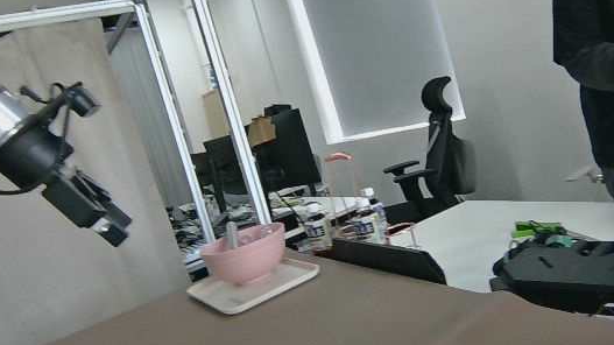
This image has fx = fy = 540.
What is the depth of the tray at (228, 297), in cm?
121.6
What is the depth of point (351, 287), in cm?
100.8
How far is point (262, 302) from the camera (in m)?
1.064
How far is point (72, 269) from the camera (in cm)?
174.2
